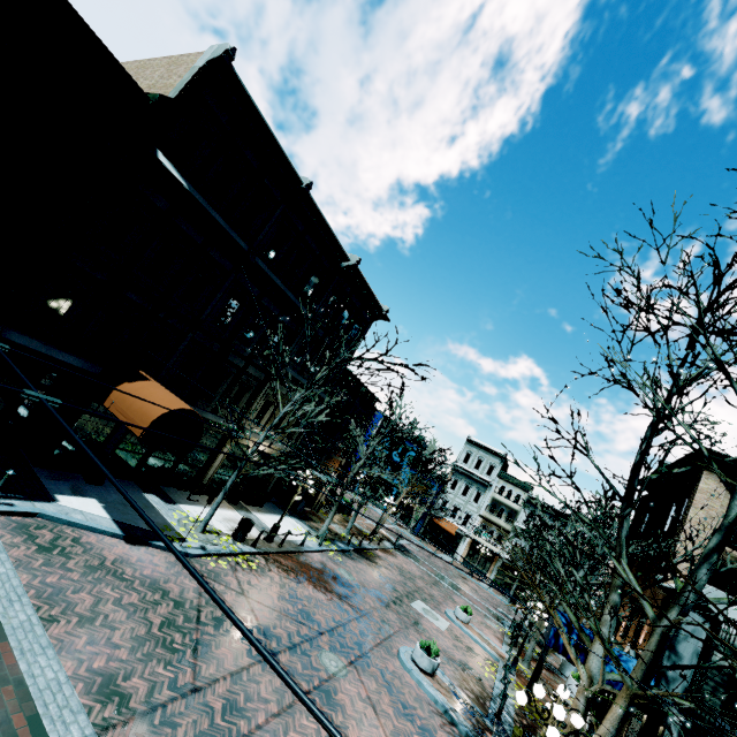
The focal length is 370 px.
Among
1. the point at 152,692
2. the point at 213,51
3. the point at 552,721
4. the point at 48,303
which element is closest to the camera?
the point at 152,692

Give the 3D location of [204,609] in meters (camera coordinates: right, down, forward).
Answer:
(-4.56, 6.71, 10.24)

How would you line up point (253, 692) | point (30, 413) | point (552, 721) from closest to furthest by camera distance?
point (552, 721) < point (253, 692) < point (30, 413)

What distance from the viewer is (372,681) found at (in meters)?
11.5

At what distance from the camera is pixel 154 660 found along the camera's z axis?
25.6ft

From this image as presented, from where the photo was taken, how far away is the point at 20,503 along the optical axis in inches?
389

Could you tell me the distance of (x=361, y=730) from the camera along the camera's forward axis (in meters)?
9.23

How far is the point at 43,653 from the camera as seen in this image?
6.62 meters

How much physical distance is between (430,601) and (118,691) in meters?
20.3

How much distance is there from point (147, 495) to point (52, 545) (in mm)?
5381

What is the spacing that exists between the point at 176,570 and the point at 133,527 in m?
2.09

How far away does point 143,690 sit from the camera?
703 cm

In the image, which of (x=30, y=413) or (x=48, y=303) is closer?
(x=48, y=303)

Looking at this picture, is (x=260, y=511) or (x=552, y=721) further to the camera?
(x=260, y=511)

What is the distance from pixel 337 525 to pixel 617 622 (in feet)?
67.3

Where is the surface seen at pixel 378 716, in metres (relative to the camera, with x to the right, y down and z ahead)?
(0.27, 9.53, 10.08)

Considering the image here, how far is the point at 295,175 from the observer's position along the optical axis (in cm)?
1526

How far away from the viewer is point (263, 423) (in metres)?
19.7

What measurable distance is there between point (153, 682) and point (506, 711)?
1387 cm

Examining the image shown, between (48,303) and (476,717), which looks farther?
(476,717)

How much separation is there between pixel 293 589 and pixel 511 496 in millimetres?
37437

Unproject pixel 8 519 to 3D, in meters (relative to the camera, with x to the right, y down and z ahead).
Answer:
(-9.08, 3.82, 9.30)

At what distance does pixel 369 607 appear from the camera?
55.2ft
